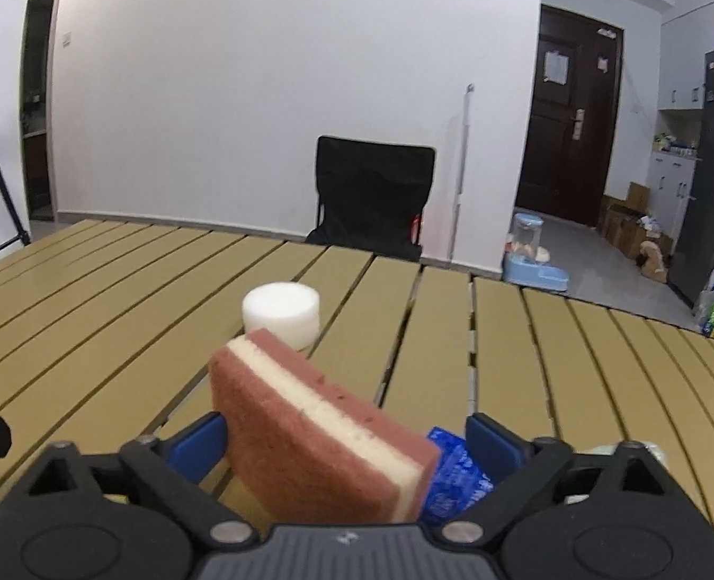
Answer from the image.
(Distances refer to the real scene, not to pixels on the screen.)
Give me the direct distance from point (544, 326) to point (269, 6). 181.8 centimetres
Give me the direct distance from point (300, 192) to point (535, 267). 111.7 centimetres
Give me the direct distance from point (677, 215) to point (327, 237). 313.7 centimetres
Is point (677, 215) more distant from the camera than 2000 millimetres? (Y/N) Y
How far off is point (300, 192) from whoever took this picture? 176.6 centimetres
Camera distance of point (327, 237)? 123.7 centimetres
